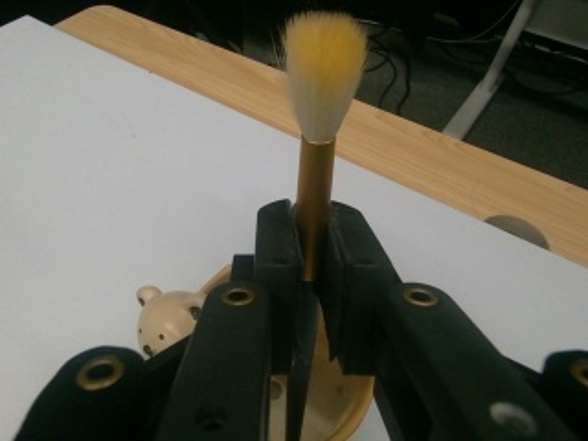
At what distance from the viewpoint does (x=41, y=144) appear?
0.316 m

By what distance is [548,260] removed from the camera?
26.6 centimetres

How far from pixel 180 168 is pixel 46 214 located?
0.330ft

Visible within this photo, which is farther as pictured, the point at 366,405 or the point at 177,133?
the point at 177,133

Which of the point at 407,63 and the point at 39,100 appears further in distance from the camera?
the point at 407,63

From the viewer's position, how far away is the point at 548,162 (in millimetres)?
1327

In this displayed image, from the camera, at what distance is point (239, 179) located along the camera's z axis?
30.0cm

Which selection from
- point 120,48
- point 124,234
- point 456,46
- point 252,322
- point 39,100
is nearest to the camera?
point 252,322

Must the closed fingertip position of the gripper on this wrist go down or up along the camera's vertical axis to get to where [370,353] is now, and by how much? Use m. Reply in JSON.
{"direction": "down", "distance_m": 0.020}

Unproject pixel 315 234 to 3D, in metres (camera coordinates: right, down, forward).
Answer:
(0.005, 0.003, 0.098)

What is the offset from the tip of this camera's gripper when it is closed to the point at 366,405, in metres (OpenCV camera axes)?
(0.021, 0.052, 0.015)

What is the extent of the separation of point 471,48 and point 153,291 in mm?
1907

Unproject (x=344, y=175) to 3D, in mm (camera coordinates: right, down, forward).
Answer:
(38, -34, 305)

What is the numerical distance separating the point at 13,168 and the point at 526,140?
58.89 inches

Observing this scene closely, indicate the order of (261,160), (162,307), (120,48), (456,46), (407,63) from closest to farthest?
(162,307) < (261,160) < (120,48) < (407,63) < (456,46)

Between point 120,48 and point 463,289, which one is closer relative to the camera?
point 463,289

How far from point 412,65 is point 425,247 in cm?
155.0

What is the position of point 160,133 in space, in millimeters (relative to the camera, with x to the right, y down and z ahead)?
(-112, -73, 329)

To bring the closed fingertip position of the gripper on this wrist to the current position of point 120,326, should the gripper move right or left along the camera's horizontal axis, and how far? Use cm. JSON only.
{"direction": "left", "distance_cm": 10.4}

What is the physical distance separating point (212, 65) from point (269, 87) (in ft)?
0.241

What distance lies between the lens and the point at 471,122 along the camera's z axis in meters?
1.382

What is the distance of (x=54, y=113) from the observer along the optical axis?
340 mm

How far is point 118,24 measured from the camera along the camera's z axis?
18.51 inches

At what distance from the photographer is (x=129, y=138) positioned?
0.323 meters

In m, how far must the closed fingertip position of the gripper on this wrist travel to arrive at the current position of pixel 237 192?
0.187

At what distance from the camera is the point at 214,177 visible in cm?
30.0

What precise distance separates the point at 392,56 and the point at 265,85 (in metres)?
1.433
